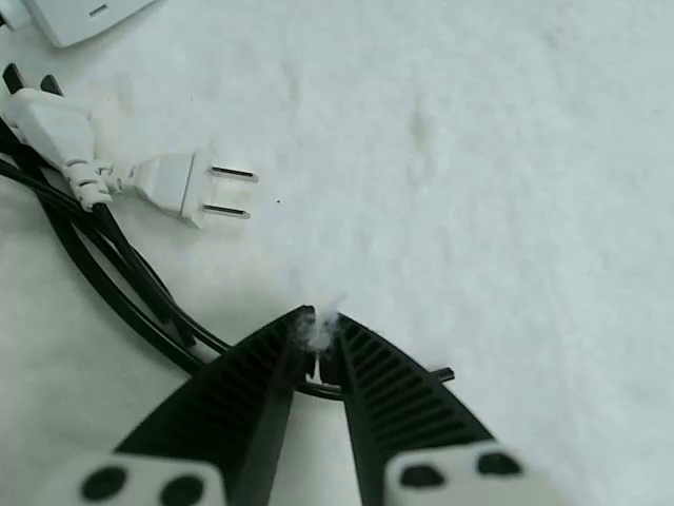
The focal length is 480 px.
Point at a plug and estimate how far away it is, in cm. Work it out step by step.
Pixel: (174, 181)
Edges: (166, 212), (189, 155)
Size in the image = √((189 - 166)² + (212 - 155)²) = 61 px
Real size ≈ 2.2 cm
Distance from the camera = focal length × real size / size in the image = 480 × 2.2 / 61 = 17.3 cm
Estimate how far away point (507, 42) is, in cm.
16.8
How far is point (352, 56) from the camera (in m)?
0.170
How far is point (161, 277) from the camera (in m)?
0.155
